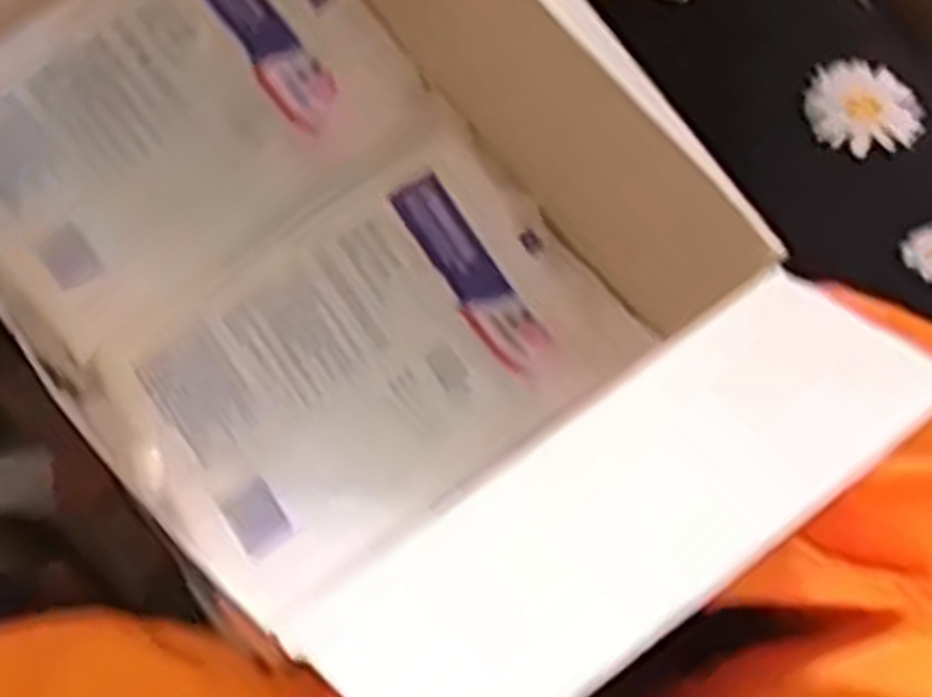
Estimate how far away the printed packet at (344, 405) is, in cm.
50.7
